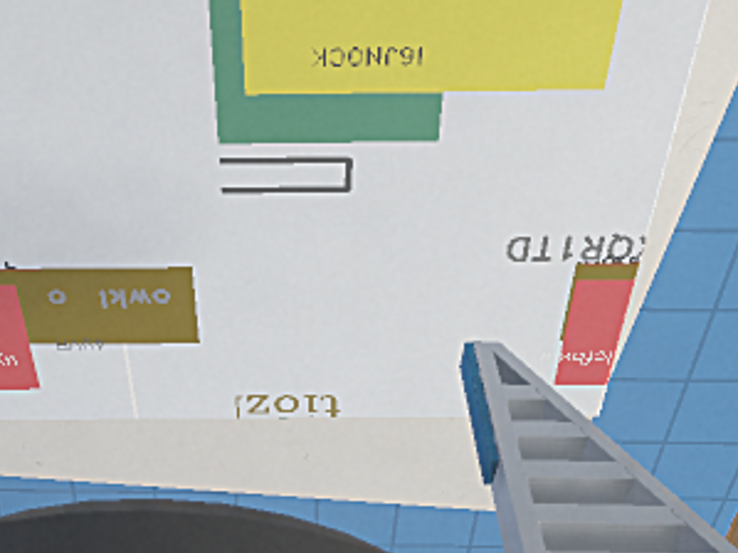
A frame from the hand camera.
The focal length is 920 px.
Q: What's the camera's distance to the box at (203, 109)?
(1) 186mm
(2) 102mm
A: 1
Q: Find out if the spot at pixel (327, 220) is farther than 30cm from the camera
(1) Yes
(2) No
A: 2
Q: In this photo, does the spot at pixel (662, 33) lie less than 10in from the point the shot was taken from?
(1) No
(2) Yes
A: 2
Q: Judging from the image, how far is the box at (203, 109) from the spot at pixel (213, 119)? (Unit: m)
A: 0.003m
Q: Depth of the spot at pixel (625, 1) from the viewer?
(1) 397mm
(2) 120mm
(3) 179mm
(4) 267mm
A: 3
